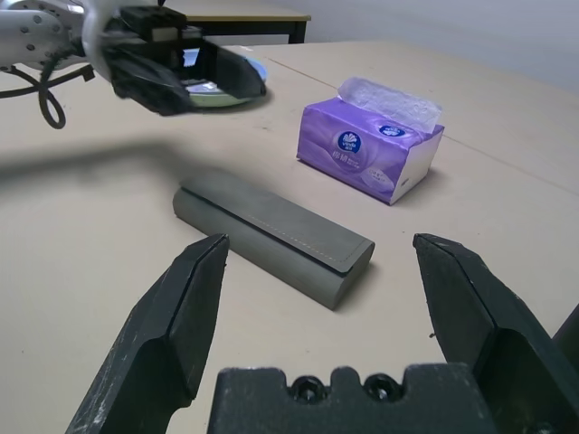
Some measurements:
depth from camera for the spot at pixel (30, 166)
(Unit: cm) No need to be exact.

33 cm

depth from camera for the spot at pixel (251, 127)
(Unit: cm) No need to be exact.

46 cm

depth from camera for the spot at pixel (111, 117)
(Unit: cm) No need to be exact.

43 cm

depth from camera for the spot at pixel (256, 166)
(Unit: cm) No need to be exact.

38 cm

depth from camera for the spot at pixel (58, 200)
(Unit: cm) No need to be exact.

29 cm

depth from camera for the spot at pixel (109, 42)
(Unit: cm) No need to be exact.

26 cm

